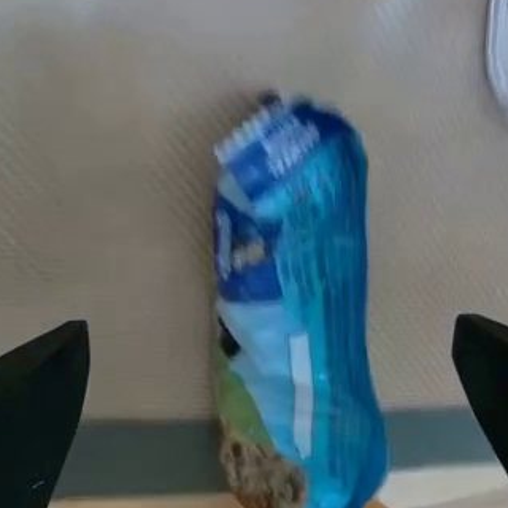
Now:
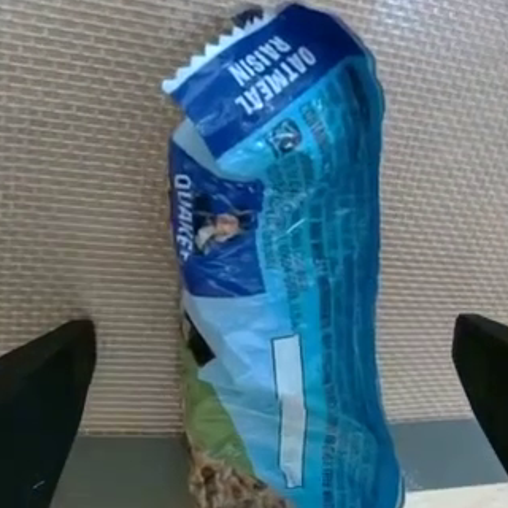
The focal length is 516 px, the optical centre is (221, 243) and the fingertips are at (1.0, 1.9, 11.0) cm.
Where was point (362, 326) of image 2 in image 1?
[356, 327]
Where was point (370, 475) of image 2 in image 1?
[365, 447]
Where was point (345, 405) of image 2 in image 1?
[344, 391]
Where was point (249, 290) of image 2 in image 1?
[271, 299]
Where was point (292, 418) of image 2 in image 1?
[303, 401]
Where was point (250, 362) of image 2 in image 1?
[270, 355]
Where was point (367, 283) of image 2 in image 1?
[359, 294]
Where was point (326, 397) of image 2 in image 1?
[329, 384]
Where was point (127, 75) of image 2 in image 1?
[171, 135]
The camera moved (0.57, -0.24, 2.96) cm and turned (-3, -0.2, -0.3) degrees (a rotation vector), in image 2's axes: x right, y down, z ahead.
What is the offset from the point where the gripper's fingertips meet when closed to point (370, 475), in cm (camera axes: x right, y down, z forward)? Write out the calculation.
Match in image 1: (365, 447)
Lens distortion: small
With the camera's turn undone = (365, 447) rotated by (3, 0.2, 0.3) degrees = (363, 417)
Disparity in y = 417 - 475 = -58 px
Pixels from centre = 417 - 243 = 174 px
Depth = (focal length × move down - pixels from centre × move ahead) / disparity = (516 × (-0.24) - 174 × 2.96) / (-58) = (-123.84 - 515.04) / (-58) = -638.88 / (-58) = 11.0 cm
Right of the camera = (x - centre x) × depth / focal length = (370 - 221) × 11.0 / 516 = 3.2 cm
Down from the camera = (y - centre y) × depth / focal length = (475 - 243) × 11.0 / 516 = 4.9 cm
From the fingertips = (right, down, depth) - fingertips = (3.2, 4.9, 11.0) - (1.0, 1.9, 11.0) = (2.2, 3.0, 0.0) cm
Between the fingers? no
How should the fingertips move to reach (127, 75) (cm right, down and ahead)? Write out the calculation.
Match in image 1: (171, 135)
Lens distortion: small
With the camera's turn undone = (171, 135) rotated by (3, 0.2, 0.3) degrees = (173, 106)
Disparity in x = 173 - 127 = 46 px
Pixels from centre = 173 - 221 = -48 px
Depth = (focal length × move right - pixels from centre × move ahead) / disparity = (516 × 0.57 - (-48) × 2.96) / 46 = (294.12 - (-142.08)) / 46 = 436.2 / 46 = 9.5 cm
Right of the camera = (x - centre x) × depth / focal length = (127 - 221) × 9.5 / 516 = -1.7 cm
Down from the camera = (y - centre y) × depth / focal length = (75 - 243) × 9.5 / 516 = -3.1 cm
From the fingertips = (right, down, depth) - fingertips = (-1.7, -3.1, 9.5) - (1.0, 1.9, 11.0) = (-2.7, -5.0, -1.5) cm
Between the fingers? no
